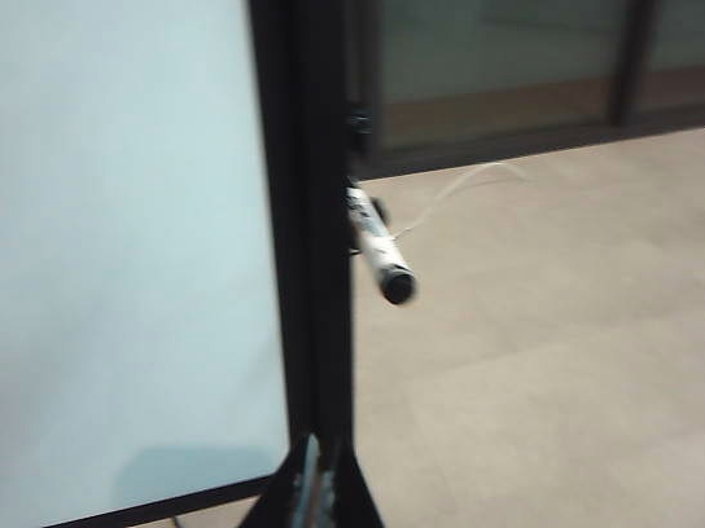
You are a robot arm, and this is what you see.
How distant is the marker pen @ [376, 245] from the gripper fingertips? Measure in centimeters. 17.1 centimeters
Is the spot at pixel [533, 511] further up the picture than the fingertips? no
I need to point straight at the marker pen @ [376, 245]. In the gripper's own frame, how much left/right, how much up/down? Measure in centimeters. right 0.4 centimeters, down 6.8 centimeters
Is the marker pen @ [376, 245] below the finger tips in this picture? no
